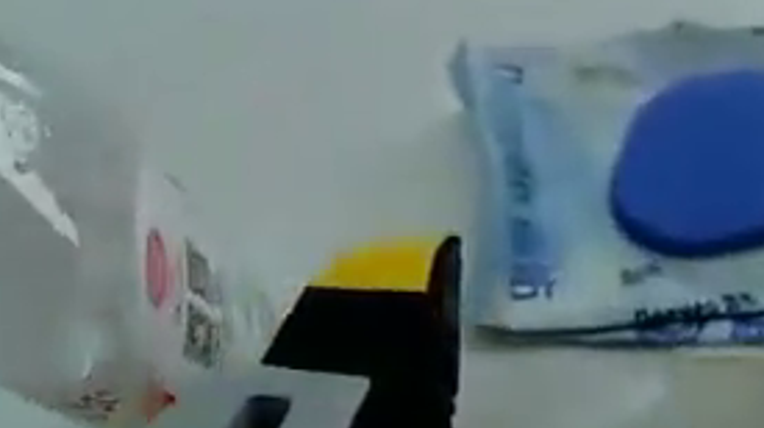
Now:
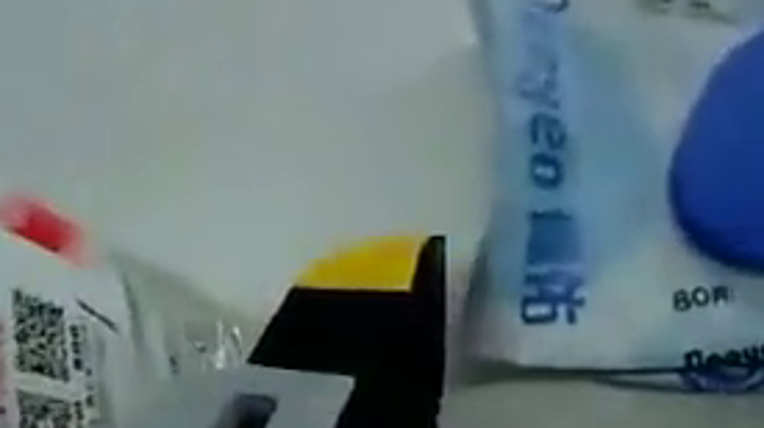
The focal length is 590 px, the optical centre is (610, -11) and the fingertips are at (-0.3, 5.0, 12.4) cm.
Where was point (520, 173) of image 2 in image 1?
[503, 193]
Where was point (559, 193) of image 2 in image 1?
[530, 207]
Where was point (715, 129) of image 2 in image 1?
[640, 158]
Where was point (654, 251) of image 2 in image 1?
[603, 245]
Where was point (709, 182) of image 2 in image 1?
[641, 195]
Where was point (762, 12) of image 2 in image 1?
[668, 72]
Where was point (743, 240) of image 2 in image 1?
[672, 233]
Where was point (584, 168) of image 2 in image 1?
[545, 191]
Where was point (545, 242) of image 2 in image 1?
[524, 242]
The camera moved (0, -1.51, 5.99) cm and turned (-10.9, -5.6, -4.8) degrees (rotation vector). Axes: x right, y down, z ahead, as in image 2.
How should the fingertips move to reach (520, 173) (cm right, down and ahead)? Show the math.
Same point in image 1: (503, 193)
Lens distortion: small
Corrected for the turn = (503, 193) rotated by (10.9, 5.6, 4.8) degrees = (554, 65)
Disparity in y = 65 - 173 = -108 px
Pixels from centre = 65 - (-11) = 76 px
Depth = (focal length * move down - pixels from centre * move ahead) / disparity = (590 * (-1.51) - 76 * 5.99) / (-108) = (-890.9 - 455.24) / (-108) = -1346.14 / (-108) = 12.5 cm
Right of the camera ≈ -2.0 cm
Down from the camera ≈ 4.1 cm
Offset = (right, down, depth) - fingertips = (-2.0, 4.1, 12.5) - (-0.3, 5.0, 12.4) = (-1.7, -0.9, 0.1) cm
Would the fingertips close on that exact spot? yes
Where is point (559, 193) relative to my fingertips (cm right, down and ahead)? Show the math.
Same point in image 1: (530, 207)
Lens distortion: small
Corrected for the turn = (530, 207) rotated by (10.9, 5.6, 4.8) degrees = (578, 81)
Disparity in y = 81 - 193 = -112 px
Pixels from centre = 81 - (-11) = 92 px
Depth = (focal length * move down - pixels from centre * move ahead) / disparity = (590 * (-1.51) - 92 * 5.99) / (-112) = (-890.9 - 551.08) / (-112) = -1441.98 / (-112) = 12.9 cm
Right of the camera ≈ -1.2 cm
Down from the camera ≈ 4.7 cm
Offset = (right, down, depth) - fingertips = (-1.2, 4.7, 12.9) - (-0.3, 5.0, 12.4) = (-0.9, -0.3, 0.5) cm
Would the fingertips close on that exact spot? yes
